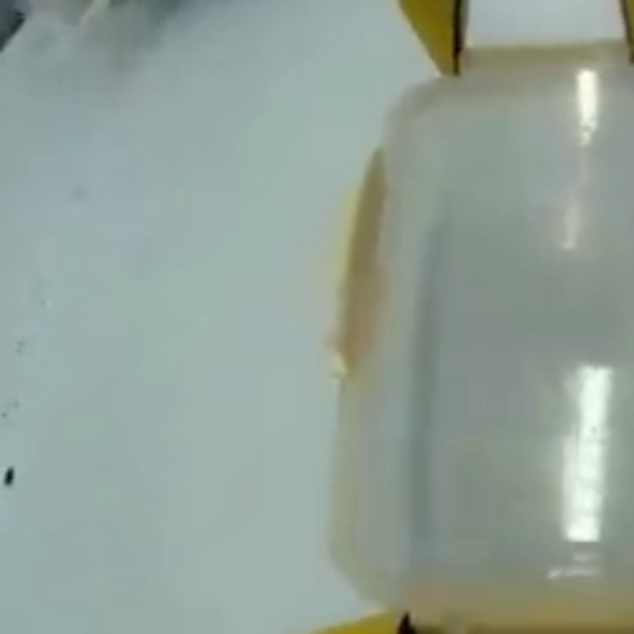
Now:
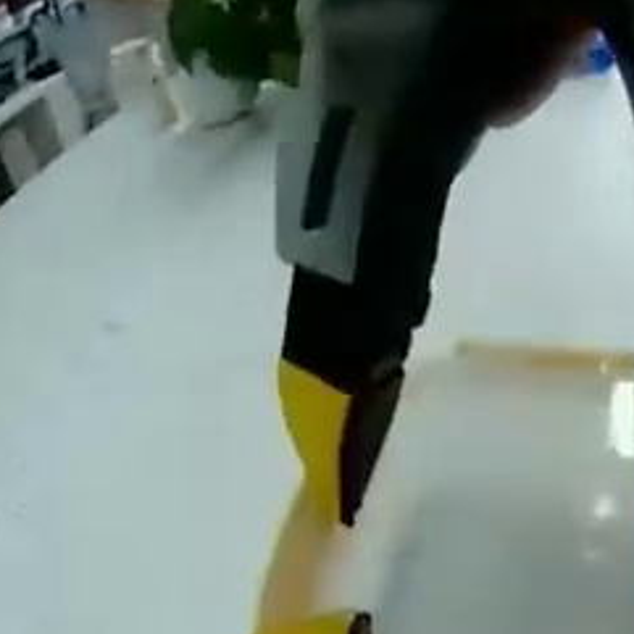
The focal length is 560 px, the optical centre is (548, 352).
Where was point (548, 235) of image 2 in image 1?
[496, 9]
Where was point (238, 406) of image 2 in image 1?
[227, 220]
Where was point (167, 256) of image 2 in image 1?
[119, 118]
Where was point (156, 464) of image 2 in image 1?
[159, 300]
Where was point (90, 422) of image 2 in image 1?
[83, 290]
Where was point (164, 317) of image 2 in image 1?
[132, 170]
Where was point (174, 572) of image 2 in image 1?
[200, 390]
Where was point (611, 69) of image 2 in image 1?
out of view
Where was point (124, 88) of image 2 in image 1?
out of view
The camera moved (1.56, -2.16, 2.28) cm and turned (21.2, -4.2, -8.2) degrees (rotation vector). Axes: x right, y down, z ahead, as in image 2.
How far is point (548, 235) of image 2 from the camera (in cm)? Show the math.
In image 1: (496, 9)
Lens distortion: too large to triangulate
Depth by eye: about 36.8 cm
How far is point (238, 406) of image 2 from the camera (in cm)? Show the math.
In image 1: (227, 220)
Lens distortion: too large to triangulate
Depth by eye: about 27.0 cm
